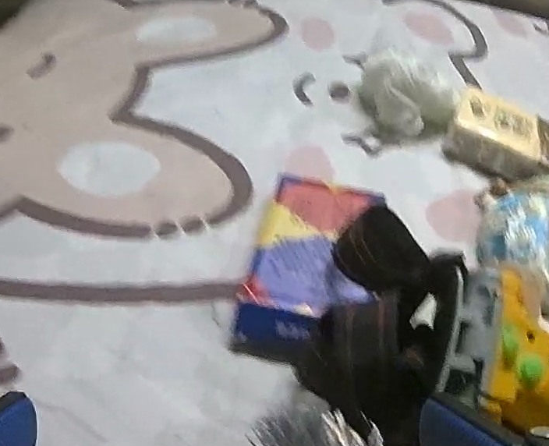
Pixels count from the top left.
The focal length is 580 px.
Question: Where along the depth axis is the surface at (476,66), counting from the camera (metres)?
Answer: It's roughly 0.459 metres from the lens.

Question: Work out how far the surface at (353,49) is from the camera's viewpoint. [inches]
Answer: 17.7 inches, roughly.

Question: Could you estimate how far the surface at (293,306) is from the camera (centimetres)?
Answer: The camera is 26.2 centimetres from the surface at (293,306).

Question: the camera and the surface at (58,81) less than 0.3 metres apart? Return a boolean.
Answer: false

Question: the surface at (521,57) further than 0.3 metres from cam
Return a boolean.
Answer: true

